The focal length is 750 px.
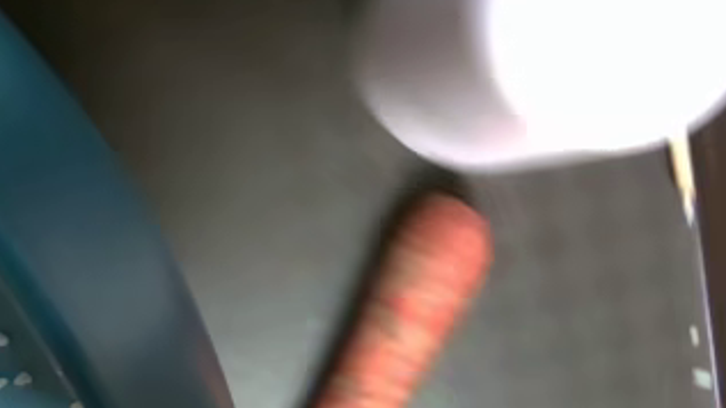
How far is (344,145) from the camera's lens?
9.01 inches

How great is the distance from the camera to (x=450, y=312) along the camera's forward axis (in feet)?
0.717

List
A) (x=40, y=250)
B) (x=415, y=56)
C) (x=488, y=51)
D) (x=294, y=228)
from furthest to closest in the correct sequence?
(x=294, y=228) > (x=415, y=56) > (x=488, y=51) > (x=40, y=250)

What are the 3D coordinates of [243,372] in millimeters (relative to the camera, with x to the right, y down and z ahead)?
(-38, 53, 231)

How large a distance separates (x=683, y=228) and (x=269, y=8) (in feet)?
0.473

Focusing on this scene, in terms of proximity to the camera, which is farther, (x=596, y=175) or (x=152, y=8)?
(x=596, y=175)

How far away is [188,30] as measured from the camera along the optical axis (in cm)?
21.7

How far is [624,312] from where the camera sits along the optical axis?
0.249 m

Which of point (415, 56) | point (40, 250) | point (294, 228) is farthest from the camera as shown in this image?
point (294, 228)

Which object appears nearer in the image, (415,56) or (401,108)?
(415,56)

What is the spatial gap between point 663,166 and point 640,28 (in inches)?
4.05

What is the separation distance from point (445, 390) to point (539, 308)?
0.129 ft

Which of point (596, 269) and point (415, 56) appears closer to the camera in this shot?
point (415, 56)

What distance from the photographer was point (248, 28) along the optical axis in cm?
22.0

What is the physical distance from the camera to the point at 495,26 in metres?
0.150

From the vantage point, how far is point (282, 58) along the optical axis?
223 millimetres

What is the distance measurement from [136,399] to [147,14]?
17.9 centimetres

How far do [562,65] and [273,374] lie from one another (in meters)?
0.131

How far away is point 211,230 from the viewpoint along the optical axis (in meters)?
0.225

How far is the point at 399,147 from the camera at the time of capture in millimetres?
232

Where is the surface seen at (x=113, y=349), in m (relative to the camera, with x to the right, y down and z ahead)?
(-0.020, 0.011, 0.056)

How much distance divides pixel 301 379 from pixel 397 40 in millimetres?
108

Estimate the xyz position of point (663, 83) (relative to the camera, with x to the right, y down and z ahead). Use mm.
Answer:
(56, -22, 156)
